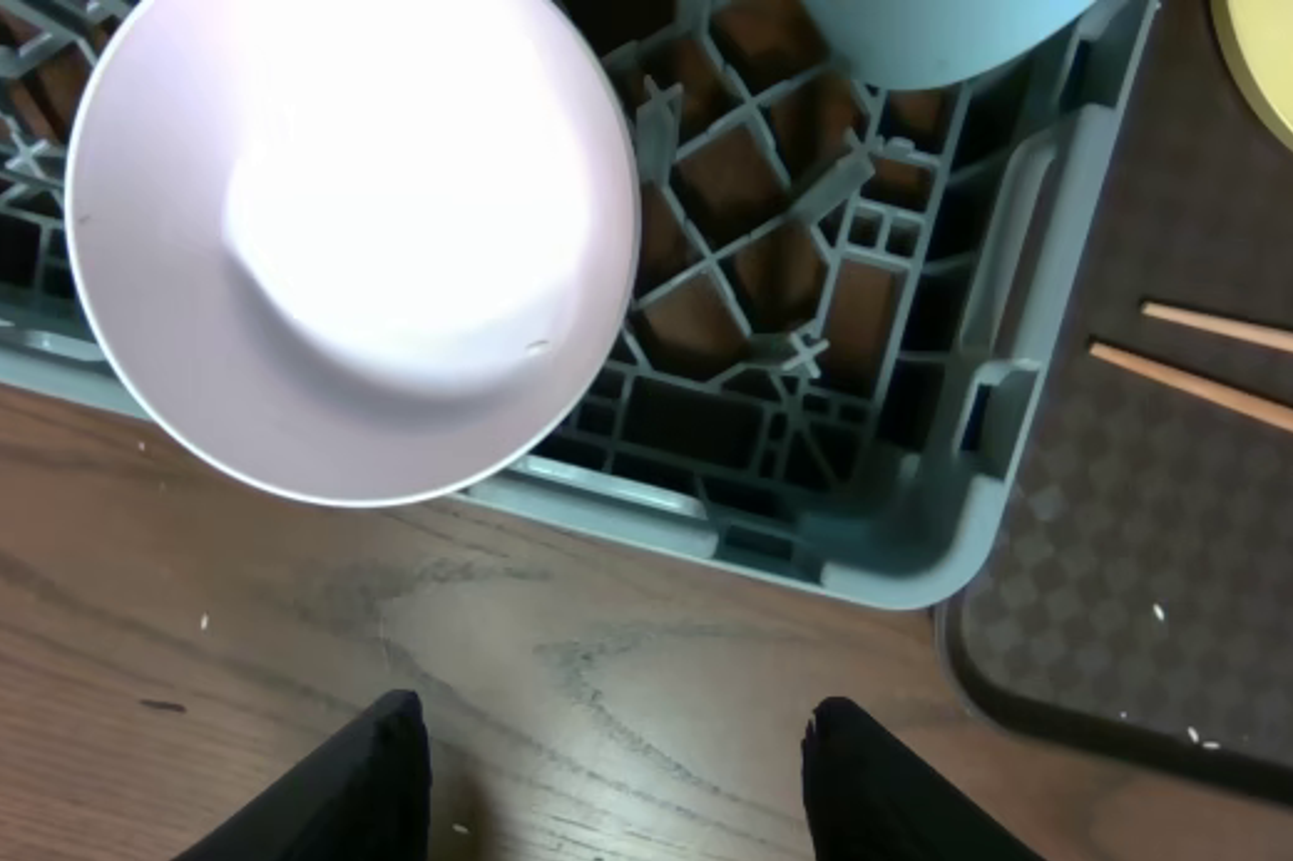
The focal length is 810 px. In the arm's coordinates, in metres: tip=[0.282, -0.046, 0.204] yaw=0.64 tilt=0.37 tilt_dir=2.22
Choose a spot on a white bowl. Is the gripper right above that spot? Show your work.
White bowl: pixel (354, 177)
Spot straight below the gripper: (616, 540)
Gap right in the picture ~ -0.064 m
Gap up in the picture ~ 0.089 m
Picture right, in the arm's axes = (cos(yaw), sin(yaw)) = (cos(0.64), sin(0.64)) = (0.802, 0.597)
Picture up, in the arm's axes = (-sin(yaw), cos(yaw)) = (-0.597, 0.802)
Move = gap right * picture right + gap up * picture up = -0.064 * (0.802, 0.597) + 0.089 * (-0.597, 0.802) = (-0.104, 0.033) m
Target = tip + move = (0.282, -0.046) + (-0.104, 0.033) = (0.178, -0.013) m
Length of the move = sqrt((-0.104)**2 + 0.033**2) = 0.109 m
Lined up (within 0.02 m)? 0.109 >= 0.02, so no
